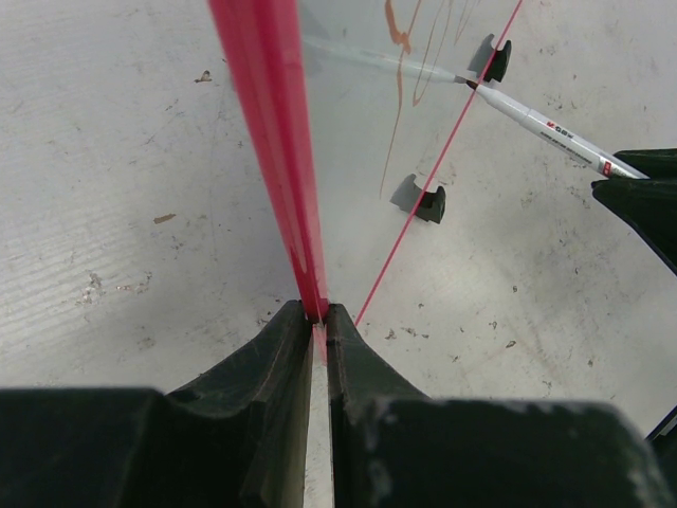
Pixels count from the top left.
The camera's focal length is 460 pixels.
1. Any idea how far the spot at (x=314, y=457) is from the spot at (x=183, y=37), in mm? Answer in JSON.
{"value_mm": 274}
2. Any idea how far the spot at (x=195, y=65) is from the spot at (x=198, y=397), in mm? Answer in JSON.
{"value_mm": 259}
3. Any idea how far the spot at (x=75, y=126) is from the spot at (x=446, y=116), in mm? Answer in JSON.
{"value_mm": 259}
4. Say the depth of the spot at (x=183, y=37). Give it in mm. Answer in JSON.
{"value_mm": 279}
